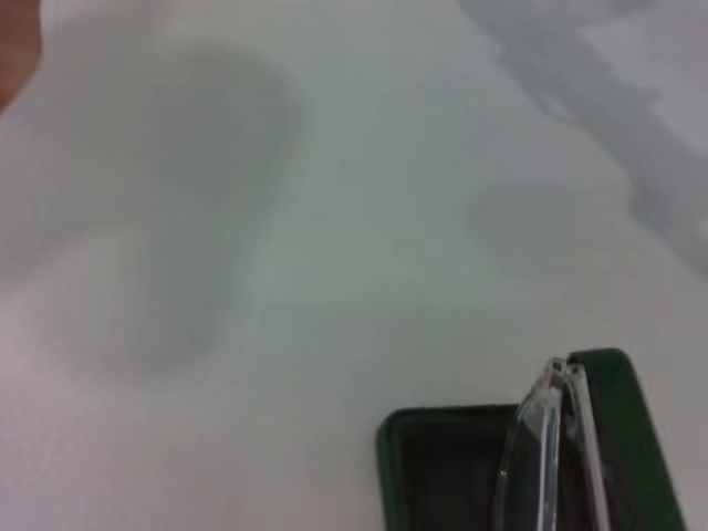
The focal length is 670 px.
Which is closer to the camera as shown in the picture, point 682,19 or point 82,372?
point 82,372

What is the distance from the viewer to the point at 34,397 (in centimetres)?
24.3

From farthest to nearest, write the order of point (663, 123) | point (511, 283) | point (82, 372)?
point (663, 123)
point (511, 283)
point (82, 372)

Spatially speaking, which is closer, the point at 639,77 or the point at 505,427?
the point at 505,427

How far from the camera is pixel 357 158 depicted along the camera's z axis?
0.335 meters

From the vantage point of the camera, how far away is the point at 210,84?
1.087 ft

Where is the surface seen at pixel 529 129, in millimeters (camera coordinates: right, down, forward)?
(93, -77, 375)

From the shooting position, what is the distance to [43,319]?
257 millimetres

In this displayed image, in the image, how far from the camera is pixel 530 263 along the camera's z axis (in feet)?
1.082

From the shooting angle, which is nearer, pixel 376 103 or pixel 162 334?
pixel 162 334

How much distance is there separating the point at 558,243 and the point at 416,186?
7.8 centimetres

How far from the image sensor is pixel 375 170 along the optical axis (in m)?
0.334

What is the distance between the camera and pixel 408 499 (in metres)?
0.245

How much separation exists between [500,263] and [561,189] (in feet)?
0.215

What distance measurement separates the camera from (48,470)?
0.234 m

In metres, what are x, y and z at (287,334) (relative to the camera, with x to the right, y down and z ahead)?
(-0.031, 0.028, 0.280)

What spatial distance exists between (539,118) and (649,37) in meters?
0.141

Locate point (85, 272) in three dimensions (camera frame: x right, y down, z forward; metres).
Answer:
(-0.110, 0.002, 0.270)

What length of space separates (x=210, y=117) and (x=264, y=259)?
0.079 meters

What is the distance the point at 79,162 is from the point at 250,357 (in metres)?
0.115

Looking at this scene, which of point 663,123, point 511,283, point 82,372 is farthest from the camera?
point 663,123

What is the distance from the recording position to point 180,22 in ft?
1.130

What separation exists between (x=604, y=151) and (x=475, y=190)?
0.093 m
